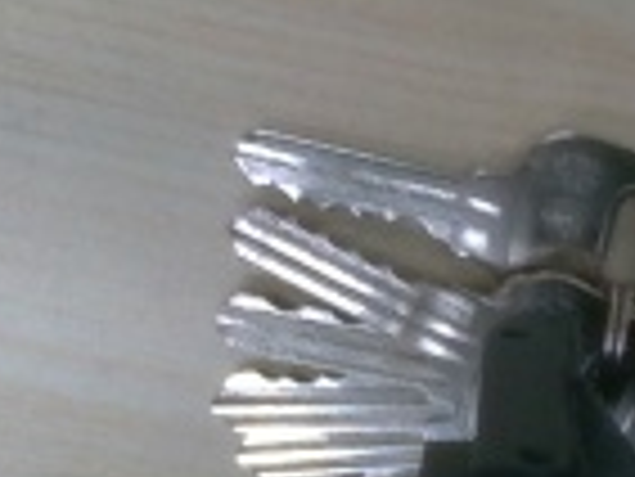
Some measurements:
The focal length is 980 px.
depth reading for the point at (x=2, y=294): 13.9cm
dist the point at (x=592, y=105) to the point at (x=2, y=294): 8.0cm
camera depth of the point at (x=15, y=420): 14.6cm
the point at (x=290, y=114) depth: 12.2cm
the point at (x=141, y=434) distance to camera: 14.3cm
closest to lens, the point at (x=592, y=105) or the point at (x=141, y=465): the point at (x=592, y=105)
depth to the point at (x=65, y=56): 12.5cm
